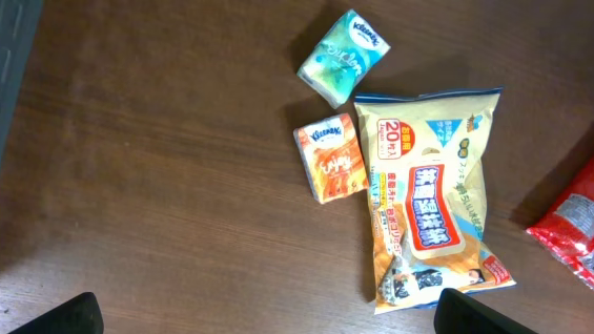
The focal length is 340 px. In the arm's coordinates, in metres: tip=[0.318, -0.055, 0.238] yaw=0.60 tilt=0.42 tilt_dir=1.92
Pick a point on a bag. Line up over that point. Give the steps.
Bag: at (570, 230)
Spot straight below the gripper: (242, 209)
Gap right in the image ≈ 0.337 m
Gap up in the image ≈ -0.019 m
Image right, in the arm's axes = (cos(yaw), sin(yaw)) = (cos(0.60), sin(0.60)) = (0.825, 0.565)
Image up, in the arm's axes = (-sin(yaw), cos(yaw)) = (-0.565, 0.825)
Move = gap right × image right + gap up × image up = 0.337 × (0.825, 0.565) + (-0.019) × (-0.565, 0.825) = (0.289, 0.175) m
New position = tip + move = (0.318, -0.055) + (0.289, 0.175) = (0.607, 0.120) m
Length of the move = √(0.289² + 0.175²) = 0.338 m
Already lined up (within 0.02 m)? 0.338 ≥ 0.02, so no
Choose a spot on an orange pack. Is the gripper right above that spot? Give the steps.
Orange pack: at (327, 142)
Spot straight below the gripper: (242, 209)
Gap right in the image ≈ 0.075 m
Gap up in the image ≈ 0.065 m
Image right, in the arm's axes = (cos(yaw), sin(yaw)) = (cos(0.60), sin(0.60)) = (0.825, 0.565)
Image up, in the arm's axes = (-sin(yaw), cos(yaw)) = (-0.565, 0.825)
Move = gap right × image right + gap up × image up = 0.075 × (0.825, 0.565) + 0.065 × (-0.565, 0.825) = (0.025, 0.096) m
New position = tip + move = (0.318, -0.055) + (0.025, 0.096) = (0.343, 0.041) m
Length of the move = √(0.025² + 0.096²) = 0.099 m
Lined up (within 0.02 m)? 0.099 ≥ 0.02, so no
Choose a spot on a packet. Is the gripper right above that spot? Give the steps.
Packet: at (425, 132)
Spot straight below the gripper: (242, 209)
Gap right in the image ≈ 0.168 m
Gap up in the image ≈ 0.076 m
Image right, in the arm's axes = (cos(yaw), sin(yaw)) = (cos(0.60), sin(0.60)) = (0.825, 0.565)
Image up, in the arm's axes = (-sin(yaw), cos(yaw)) = (-0.565, 0.825)
Move = gap right × image right + gap up × image up = 0.168 × (0.825, 0.565) + 0.076 × (-0.565, 0.825) = (0.096, 0.158) m
New position = tip + move = (0.318, -0.055) + (0.096, 0.158) = (0.414, 0.103) m
Length of the move = √(0.096² + 0.158²) = 0.185 m
Lined up (within 0.02 m)? 0.185 ≥ 0.02, so no
